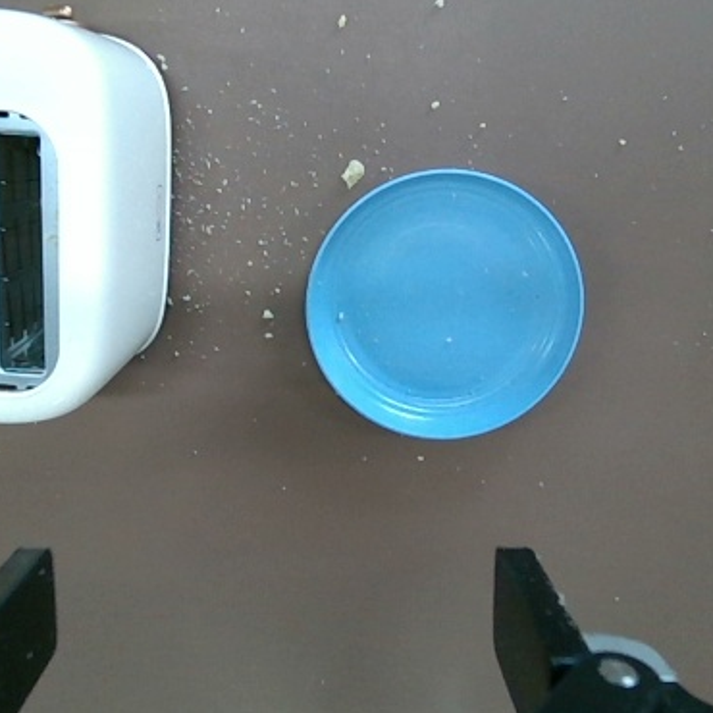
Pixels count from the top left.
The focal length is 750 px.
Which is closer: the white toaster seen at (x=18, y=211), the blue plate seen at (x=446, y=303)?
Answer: the white toaster
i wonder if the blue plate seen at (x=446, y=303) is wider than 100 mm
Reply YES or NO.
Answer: YES
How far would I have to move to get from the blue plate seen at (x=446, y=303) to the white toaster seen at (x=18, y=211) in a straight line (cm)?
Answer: around 30.0 cm
